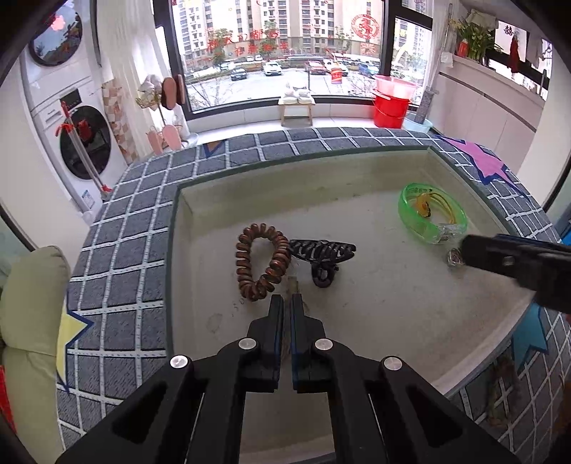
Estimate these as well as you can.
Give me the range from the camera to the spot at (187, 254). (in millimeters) ~160 mm.
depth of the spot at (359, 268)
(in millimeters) ~153 mm.
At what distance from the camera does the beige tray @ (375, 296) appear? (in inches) ~5.5 in.
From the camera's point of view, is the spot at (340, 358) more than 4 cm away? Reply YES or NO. YES.
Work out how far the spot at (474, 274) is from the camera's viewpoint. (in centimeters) ~14.1 cm.
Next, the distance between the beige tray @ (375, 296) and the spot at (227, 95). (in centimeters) ~195.8 cm.
